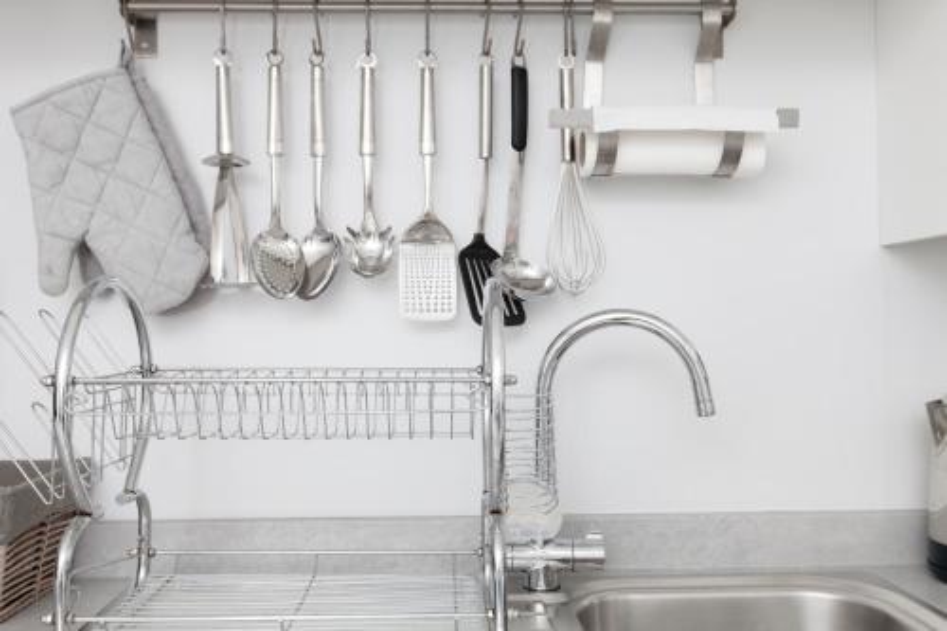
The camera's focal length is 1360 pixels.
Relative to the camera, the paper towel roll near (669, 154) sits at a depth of 61.3 in.
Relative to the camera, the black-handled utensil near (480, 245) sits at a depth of 63.6 in.
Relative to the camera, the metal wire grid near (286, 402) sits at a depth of 64.2 in.
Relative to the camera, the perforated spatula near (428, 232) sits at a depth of 63.6 in.
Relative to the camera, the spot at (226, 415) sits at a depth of 64.2 in.
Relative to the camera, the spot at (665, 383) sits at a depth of 64.8 in.
